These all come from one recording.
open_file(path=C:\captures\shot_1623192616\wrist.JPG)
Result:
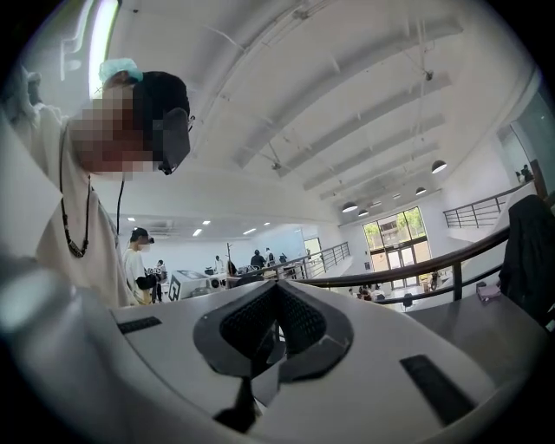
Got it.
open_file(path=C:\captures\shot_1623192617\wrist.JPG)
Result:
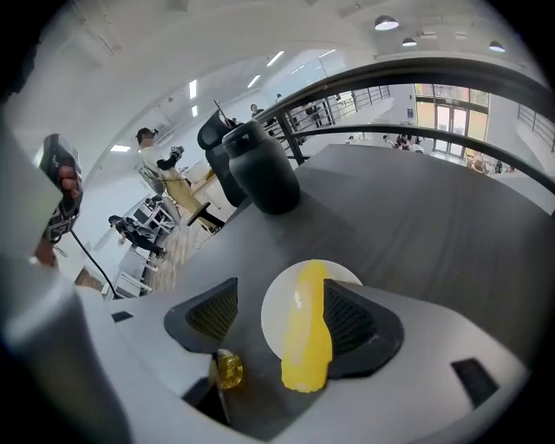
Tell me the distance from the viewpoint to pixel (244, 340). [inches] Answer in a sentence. From the lens, pixel (244, 340) is about 6.1 inches away.
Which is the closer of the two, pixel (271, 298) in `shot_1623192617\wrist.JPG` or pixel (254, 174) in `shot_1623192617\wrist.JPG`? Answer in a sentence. Of pixel (271, 298) in `shot_1623192617\wrist.JPG` and pixel (254, 174) in `shot_1623192617\wrist.JPG`, the lower depth value goes to pixel (271, 298) in `shot_1623192617\wrist.JPG`.
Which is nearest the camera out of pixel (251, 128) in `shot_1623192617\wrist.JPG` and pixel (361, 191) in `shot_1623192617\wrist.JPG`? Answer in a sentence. Of the two, pixel (251, 128) in `shot_1623192617\wrist.JPG` and pixel (361, 191) in `shot_1623192617\wrist.JPG`, the one nearest the camera is pixel (251, 128) in `shot_1623192617\wrist.JPG`.
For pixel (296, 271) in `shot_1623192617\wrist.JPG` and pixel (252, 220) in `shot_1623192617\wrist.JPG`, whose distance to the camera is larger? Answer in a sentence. Of pixel (296, 271) in `shot_1623192617\wrist.JPG` and pixel (252, 220) in `shot_1623192617\wrist.JPG`, the one sitting further away is pixel (252, 220) in `shot_1623192617\wrist.JPG`.
